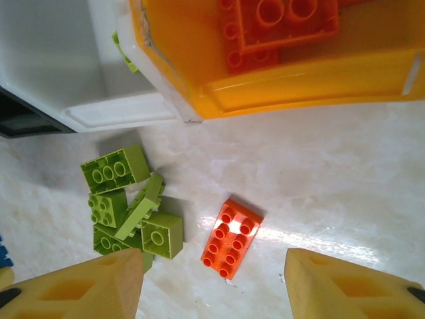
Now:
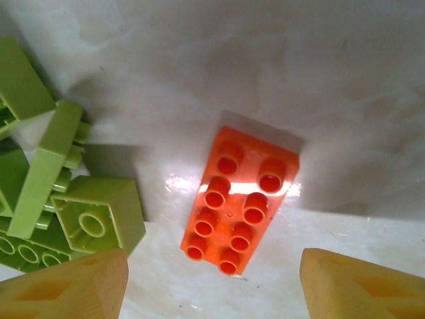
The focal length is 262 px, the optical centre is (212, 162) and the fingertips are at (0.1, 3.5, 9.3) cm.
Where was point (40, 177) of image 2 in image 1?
[140, 211]
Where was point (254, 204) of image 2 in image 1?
[238, 239]
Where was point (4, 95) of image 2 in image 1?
[132, 170]
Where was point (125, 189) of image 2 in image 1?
[177, 222]
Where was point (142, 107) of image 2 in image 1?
[191, 183]
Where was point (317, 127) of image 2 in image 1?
[271, 206]
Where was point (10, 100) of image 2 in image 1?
[135, 173]
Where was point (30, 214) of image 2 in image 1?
[129, 228]
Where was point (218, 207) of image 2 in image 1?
[221, 238]
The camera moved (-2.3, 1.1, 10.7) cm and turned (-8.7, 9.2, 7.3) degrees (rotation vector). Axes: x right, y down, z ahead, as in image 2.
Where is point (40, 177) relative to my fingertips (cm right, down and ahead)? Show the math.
Match in image 1: (140, 211)
Lens distortion: small
Corrected for the turn = (140, 211) rotated by (8.7, -9.2, -7.3) degrees = (99, 184)
Parallax in x = 99 - 40 = 59 px
Pixels from centre = 99 - 212 = -113 px
Depth = (focal length × move right - pixels from centre × move ahead) / parallax = (262 × (-2.3) - (-113) × 10.7) / 59 = (-602.6 - (-1209.1)) / 59 = 606.5 / 59 = 10.3 cm
Right of the camera = (x - centre x) × depth / focal length = (40 - 212) × 10.3 / 262 = -6.8 cm
Down from the camera = (y - centre y) × depth / focal length = (177 - 162) × 10.3 / 262 = 0.6 cm
From the fingertips = (right, down, depth) - fingertips = (-6.8, 0.6, 10.3) - (0.1, 3.5, 9.3) = (-6.9, -2.9, 1.0) cm
Between the fingers? no
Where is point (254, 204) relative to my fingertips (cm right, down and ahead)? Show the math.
Match in image 1: (238, 239)
Lens distortion: small
Corrected for the turn = (238, 239) rotated by (8.7, -9.2, -7.3) degrees = (202, 196)
Parallax in x = 202 - 254 = -52 px
Pixels from centre = 202 - 212 = -10 px
Depth = (focal length × move right - pixels from centre × move ahead) / parallax = (262 × (-2.3) - (-10) × 10.7) / (-52) = (-602.6 - (-107)) / (-52) = -495.6 / (-52) = 9.5 cm
Right of the camera = (x - centre x) × depth / focal length = (254 - 212) × 9.5 / 262 = 1.5 cm
Down from the camera = (y - centre y) × depth / focal length = (204 - 162) × 9.5 / 262 = 1.5 cm
From the fingertips = (right, down, depth) - fingertips = (1.5, 1.5, 9.5) - (0.1, 3.5, 9.3) = (1.4, -2.0, 0.2) cm
Between the fingers? maybe
